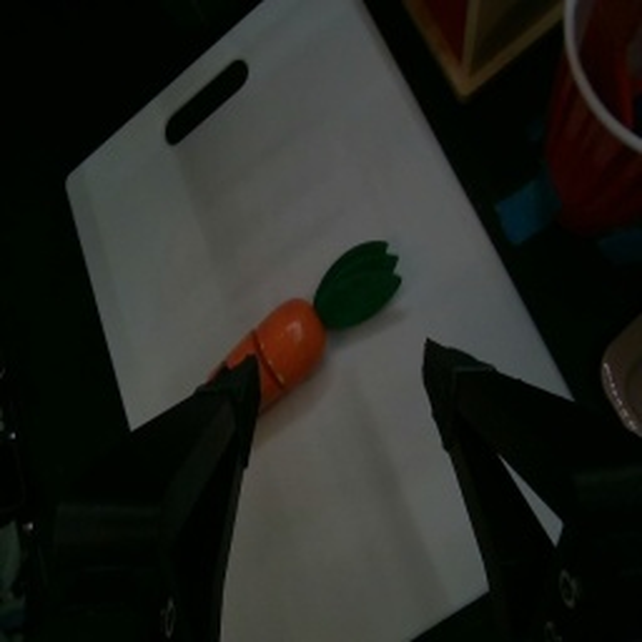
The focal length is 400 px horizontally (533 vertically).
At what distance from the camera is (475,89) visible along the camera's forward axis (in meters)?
0.280

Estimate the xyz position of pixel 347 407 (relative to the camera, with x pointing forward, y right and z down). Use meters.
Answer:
(0.268, 0.018, 0.043)

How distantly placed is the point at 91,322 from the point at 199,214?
12.1 centimetres

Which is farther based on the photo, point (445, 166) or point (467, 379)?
point (445, 166)

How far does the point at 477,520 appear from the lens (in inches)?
4.32

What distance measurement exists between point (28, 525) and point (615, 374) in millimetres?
434

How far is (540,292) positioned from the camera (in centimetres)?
24.9

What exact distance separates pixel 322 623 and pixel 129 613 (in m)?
0.214

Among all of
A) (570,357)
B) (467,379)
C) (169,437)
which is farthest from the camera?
(570,357)

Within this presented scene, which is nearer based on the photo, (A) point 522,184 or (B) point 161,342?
(A) point 522,184

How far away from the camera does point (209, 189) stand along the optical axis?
0.335 meters

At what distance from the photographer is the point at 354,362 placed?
27.3 centimetres

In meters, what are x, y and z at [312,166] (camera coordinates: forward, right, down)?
(0.311, -0.007, -0.092)

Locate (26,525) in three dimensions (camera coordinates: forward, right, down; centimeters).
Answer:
(32.0, -24.1, 12.5)

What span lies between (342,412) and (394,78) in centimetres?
19.7

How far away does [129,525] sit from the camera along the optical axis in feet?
0.231

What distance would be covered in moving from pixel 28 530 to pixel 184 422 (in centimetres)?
32.2

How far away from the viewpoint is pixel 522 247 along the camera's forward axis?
0.842 feet

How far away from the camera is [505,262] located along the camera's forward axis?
258 mm

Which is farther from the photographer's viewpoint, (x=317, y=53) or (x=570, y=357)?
(x=317, y=53)

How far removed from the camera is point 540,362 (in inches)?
9.51

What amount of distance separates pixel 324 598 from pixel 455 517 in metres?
0.091

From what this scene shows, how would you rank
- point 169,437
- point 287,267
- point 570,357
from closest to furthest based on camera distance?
1. point 169,437
2. point 570,357
3. point 287,267
